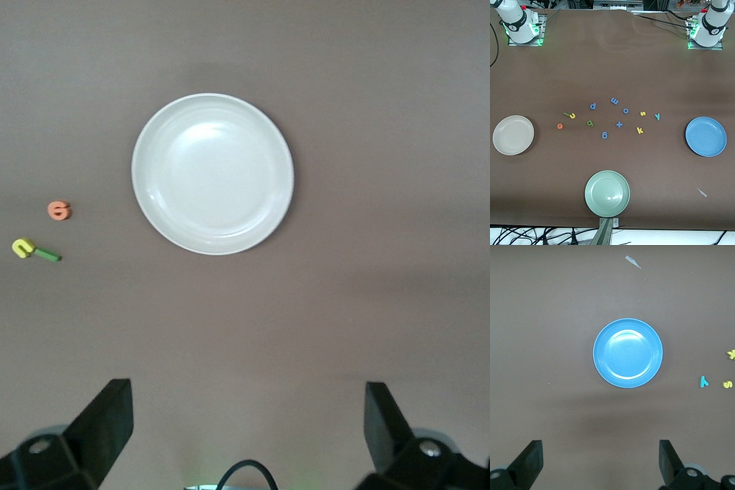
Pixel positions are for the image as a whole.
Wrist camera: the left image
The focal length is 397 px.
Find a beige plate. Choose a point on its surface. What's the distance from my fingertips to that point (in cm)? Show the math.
Where the fingertips would meet: at (251, 390), depth ≈ 16.4 cm
Beige plate: at (213, 173), depth ≈ 50.5 cm
Forward = object depth - fingertip depth = 50.5 - 16.4 = 34.1 cm
Right of the fingertips ≈ -7.3 cm
Down from the fingertips ≈ -15.2 cm
Straight-line distance = sqrt(forward^2 + right^2 + down^2) = sqrt(34.1^2 + (-7.3)^2 + (-15.2)^2) = 38.0 cm
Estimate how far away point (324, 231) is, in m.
0.525
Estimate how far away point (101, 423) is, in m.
0.123
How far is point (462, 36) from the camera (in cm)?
44.9
